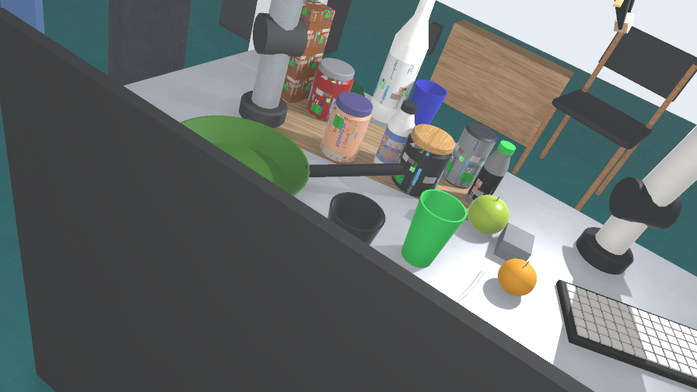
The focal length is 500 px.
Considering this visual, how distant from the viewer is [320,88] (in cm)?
103.1

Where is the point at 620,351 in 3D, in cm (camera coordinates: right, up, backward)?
(41.6, -23.9, -76.6)

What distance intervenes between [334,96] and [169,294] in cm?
51.1

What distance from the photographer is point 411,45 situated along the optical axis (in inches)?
40.99

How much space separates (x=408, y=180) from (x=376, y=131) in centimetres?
21.5

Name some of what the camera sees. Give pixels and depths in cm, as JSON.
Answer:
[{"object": "cup", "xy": [432, 227], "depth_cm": 74.0}, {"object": "jar", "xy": [346, 127], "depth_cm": 91.1}, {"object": "can", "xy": [470, 155], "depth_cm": 97.7}]

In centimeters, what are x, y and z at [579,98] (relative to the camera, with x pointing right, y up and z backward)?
(122.8, 52.0, -266.4)

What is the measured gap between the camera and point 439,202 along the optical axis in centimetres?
79.2

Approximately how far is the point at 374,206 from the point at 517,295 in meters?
0.277

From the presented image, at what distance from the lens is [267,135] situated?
0.905 meters

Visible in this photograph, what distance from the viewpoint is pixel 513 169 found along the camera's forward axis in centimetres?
278.0

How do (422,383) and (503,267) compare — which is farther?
(503,267)

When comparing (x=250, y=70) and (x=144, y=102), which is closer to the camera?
(x=144, y=102)

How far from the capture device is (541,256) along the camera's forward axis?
3.038ft

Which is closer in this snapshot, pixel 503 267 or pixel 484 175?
pixel 503 267

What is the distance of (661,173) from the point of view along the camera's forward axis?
842 mm

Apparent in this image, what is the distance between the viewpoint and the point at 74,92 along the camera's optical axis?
0.666m

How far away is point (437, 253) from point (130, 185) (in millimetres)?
462
